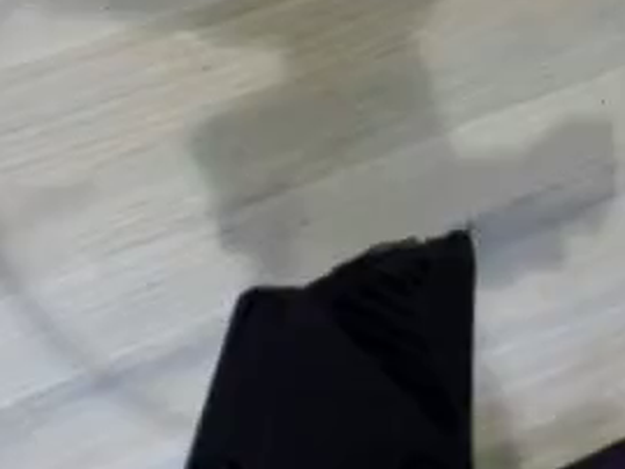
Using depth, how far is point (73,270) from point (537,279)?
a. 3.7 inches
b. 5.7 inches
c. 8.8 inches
c. 8.8 inches
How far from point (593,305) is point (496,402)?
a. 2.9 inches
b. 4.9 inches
a. 2.9 inches
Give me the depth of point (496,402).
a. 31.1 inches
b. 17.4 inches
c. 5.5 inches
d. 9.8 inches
b. 17.4 inches
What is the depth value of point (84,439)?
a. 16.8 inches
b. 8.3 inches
a. 16.8 inches
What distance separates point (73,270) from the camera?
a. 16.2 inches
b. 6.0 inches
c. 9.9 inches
a. 16.2 inches
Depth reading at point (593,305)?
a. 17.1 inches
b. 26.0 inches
a. 17.1 inches
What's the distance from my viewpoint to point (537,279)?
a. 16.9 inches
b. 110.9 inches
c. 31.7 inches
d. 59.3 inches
a. 16.9 inches
